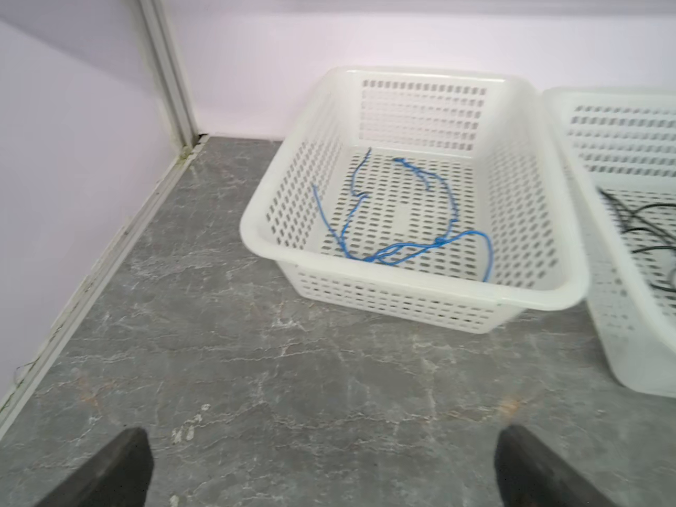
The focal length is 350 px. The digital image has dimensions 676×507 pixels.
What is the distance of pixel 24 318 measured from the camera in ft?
1.176

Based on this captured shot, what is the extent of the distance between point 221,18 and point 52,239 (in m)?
0.358

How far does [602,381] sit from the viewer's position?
32.0cm

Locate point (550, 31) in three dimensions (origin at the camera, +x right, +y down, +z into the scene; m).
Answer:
(0.268, -0.265, 0.466)

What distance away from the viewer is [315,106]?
43.1 centimetres

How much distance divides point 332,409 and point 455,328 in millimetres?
133

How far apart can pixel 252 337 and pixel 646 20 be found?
57.9 cm

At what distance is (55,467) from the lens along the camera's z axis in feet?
0.885

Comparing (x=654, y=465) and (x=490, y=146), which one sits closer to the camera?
(x=654, y=465)

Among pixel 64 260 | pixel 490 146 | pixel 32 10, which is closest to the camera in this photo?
pixel 32 10

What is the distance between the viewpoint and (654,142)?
0.465 metres

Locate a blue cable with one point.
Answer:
(400, 250)

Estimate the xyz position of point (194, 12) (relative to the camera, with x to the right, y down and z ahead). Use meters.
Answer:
(-0.209, -0.326, 0.494)

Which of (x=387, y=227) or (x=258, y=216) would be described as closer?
(x=258, y=216)

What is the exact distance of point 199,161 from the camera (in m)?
0.541

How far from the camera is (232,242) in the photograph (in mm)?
426

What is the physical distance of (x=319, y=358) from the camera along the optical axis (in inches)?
13.01

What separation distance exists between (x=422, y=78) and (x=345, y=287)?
321 mm
